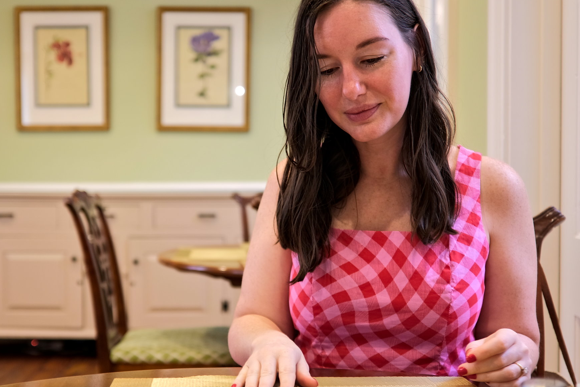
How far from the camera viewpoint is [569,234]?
6.10 feet

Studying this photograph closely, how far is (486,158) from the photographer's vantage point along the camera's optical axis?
4.65ft

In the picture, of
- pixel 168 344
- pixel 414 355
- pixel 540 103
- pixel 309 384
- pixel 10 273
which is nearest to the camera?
pixel 309 384

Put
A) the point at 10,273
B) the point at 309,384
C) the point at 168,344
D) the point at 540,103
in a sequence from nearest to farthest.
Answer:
1. the point at 309,384
2. the point at 540,103
3. the point at 168,344
4. the point at 10,273

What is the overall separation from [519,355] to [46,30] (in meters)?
4.27

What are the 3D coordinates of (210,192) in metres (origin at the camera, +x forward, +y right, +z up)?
(4.11, -0.47, 0.00)

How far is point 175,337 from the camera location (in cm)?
242

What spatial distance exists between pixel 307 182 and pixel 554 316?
541 mm

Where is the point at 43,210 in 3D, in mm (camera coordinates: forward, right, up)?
(4064, -1458, -97)

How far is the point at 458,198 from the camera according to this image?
4.39ft

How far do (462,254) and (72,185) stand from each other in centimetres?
360

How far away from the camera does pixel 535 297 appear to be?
1296 mm

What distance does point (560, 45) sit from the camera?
193 centimetres

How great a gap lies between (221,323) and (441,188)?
299 centimetres

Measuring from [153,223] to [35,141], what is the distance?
1138 mm

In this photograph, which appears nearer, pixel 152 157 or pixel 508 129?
pixel 508 129

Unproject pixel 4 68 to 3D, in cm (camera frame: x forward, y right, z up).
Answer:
(458, -190, 83)

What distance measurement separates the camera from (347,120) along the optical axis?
127cm

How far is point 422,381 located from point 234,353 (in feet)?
1.21

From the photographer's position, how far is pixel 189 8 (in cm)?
461

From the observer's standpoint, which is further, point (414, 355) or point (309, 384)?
point (414, 355)

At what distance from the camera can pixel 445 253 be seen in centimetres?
129

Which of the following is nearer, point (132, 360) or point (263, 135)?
point (132, 360)
